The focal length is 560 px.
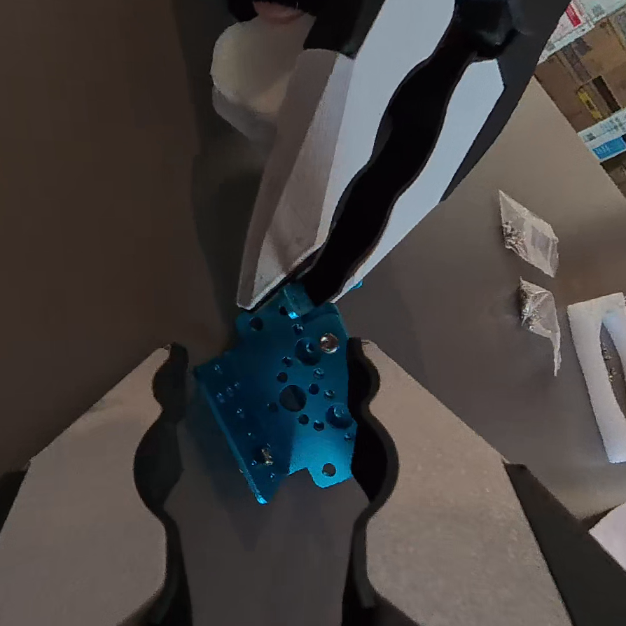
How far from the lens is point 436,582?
0.230ft

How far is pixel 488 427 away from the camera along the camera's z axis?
0.285 m

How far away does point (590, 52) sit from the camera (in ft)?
10.794

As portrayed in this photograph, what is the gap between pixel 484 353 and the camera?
30.4 cm

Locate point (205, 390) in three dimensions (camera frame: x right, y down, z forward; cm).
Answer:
(-3.0, 2.3, 15.5)

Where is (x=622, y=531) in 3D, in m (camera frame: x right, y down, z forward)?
(0.211, 0.153, 0.382)

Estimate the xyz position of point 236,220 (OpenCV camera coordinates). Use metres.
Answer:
(-0.026, -0.029, 0.194)

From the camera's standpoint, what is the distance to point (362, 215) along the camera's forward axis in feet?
0.582

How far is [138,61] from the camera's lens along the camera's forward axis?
18.3cm

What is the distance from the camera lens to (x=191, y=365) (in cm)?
16.0

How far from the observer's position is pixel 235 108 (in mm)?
167

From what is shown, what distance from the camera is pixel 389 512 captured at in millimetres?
82
